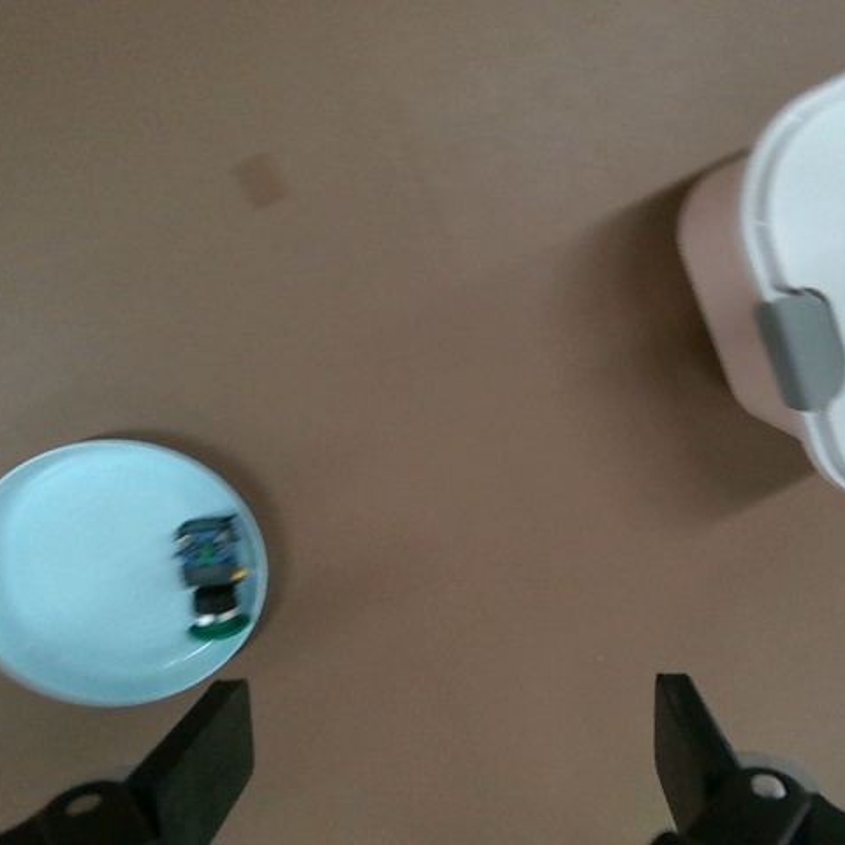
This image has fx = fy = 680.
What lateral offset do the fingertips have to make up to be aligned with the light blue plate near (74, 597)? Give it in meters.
0.279 to the left
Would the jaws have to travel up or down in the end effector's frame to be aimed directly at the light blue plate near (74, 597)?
down
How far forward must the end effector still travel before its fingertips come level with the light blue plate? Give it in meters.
0.288
